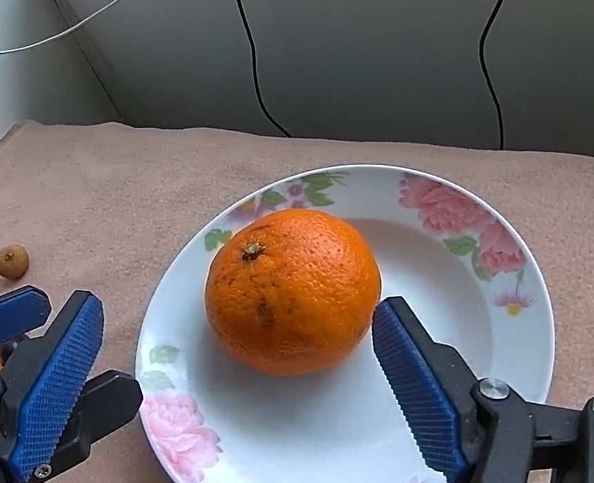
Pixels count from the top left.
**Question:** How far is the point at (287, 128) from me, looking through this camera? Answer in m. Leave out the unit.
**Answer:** 0.467

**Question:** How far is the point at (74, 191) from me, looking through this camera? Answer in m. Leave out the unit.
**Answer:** 0.311

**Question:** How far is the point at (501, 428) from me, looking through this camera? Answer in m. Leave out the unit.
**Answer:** 0.068

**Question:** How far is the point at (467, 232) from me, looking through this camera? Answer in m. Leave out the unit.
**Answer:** 0.190

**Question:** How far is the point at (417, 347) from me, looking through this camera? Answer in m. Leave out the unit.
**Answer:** 0.096

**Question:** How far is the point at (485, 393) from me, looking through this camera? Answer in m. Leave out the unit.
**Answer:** 0.079

